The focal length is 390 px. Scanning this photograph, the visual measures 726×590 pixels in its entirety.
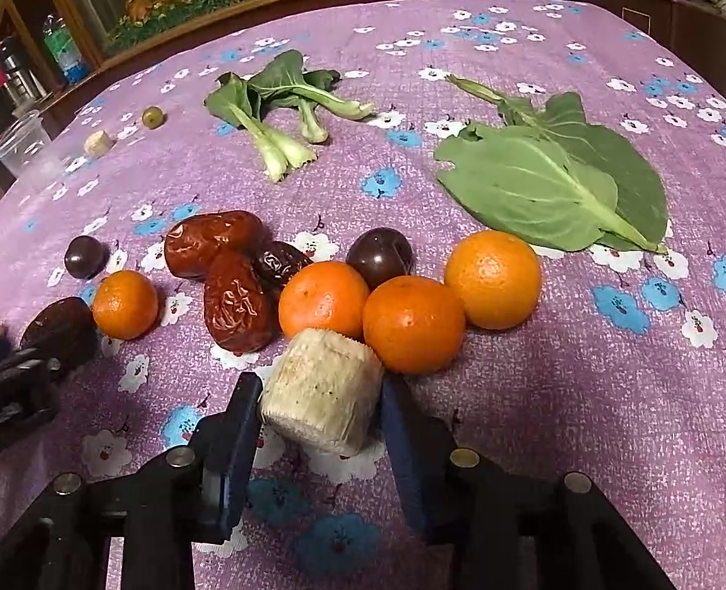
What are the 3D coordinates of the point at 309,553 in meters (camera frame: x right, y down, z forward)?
(-0.014, 0.081, 0.101)

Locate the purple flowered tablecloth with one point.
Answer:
(639,416)

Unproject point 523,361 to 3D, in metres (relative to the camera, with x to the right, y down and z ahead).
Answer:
(0.057, 0.024, 0.127)

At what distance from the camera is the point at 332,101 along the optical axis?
0.819ft

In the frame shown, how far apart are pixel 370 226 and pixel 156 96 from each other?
41.6 cm

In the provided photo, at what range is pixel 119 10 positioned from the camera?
90.9 cm

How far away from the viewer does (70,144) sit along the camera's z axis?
0.397 meters

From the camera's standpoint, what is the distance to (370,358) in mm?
113

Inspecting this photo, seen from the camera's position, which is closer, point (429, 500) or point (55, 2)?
point (429, 500)

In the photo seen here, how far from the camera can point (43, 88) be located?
1.066 meters

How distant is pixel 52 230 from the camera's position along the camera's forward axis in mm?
257

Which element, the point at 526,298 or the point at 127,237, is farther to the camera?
the point at 127,237

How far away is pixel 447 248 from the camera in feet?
0.530

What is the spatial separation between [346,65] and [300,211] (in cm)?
21.1

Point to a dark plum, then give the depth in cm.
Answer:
[380,258], 14.1 cm

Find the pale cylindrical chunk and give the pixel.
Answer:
(322, 390)

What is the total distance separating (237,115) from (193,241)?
0.148 m

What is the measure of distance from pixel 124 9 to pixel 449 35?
1328 mm

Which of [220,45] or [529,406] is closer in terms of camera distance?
[529,406]

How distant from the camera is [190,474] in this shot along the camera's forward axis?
0.071 metres
